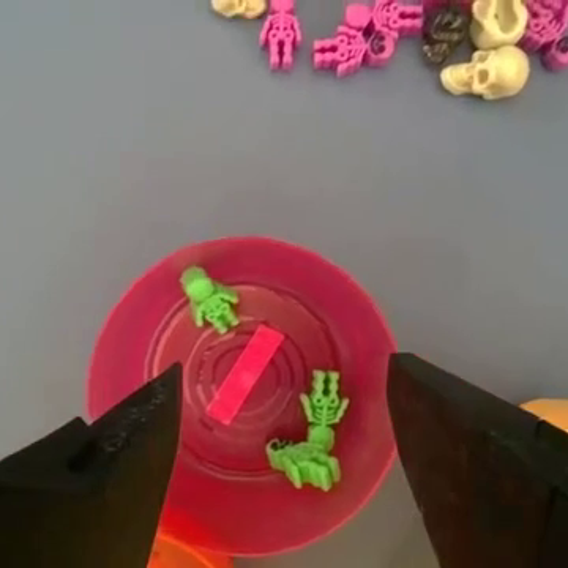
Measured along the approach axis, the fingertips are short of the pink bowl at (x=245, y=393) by 0.103 m.
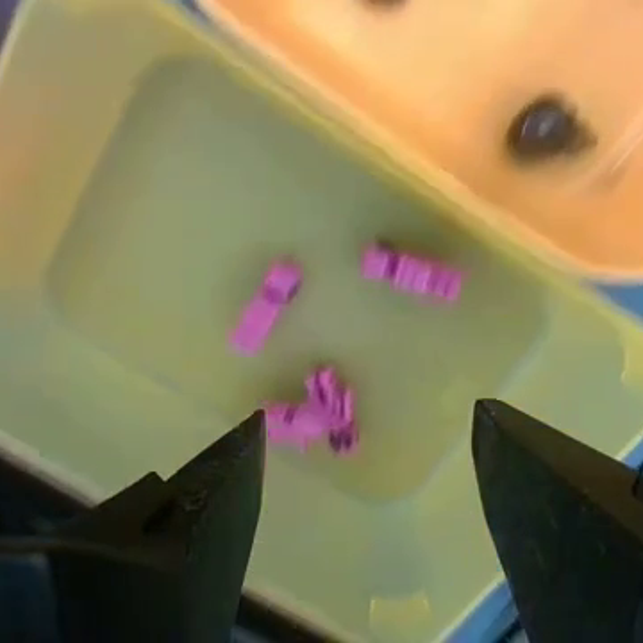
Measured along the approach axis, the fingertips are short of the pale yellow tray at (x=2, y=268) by 0.092 m.
